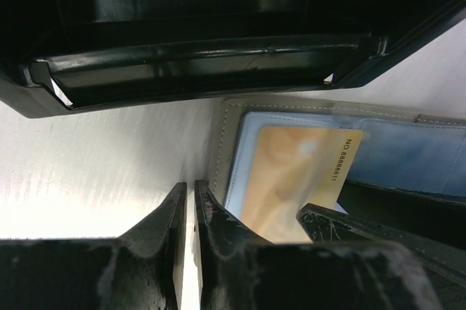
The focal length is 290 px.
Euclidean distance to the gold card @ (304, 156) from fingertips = 2.4 inches
